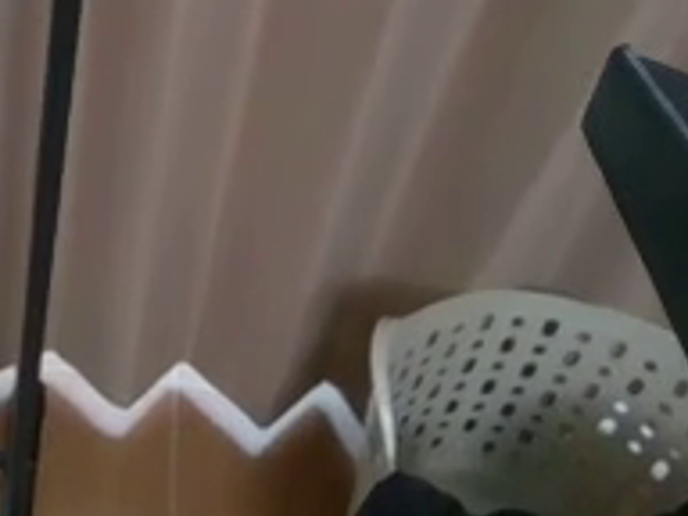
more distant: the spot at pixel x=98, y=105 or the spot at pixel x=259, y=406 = spot at pixel x=259, y=406
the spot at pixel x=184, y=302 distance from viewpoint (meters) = 1.29
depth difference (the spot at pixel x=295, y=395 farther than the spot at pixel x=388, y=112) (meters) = 0.28
